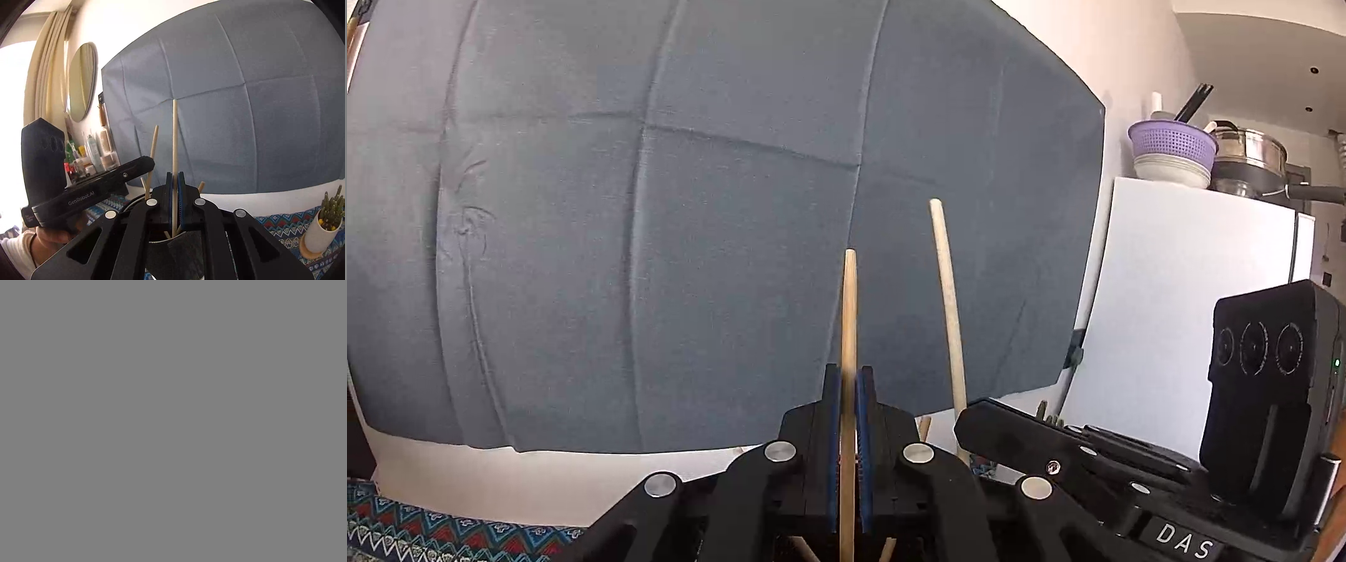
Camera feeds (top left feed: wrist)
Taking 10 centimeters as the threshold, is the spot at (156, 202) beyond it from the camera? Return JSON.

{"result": false}

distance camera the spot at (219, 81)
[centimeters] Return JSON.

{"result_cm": 29.7}

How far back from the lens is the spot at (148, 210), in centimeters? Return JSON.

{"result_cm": 7.1}

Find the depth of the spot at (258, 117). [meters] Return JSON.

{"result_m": 0.268}

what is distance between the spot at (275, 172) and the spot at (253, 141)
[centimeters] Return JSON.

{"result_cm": 11.5}

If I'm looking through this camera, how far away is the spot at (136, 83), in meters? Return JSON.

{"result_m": 0.437}

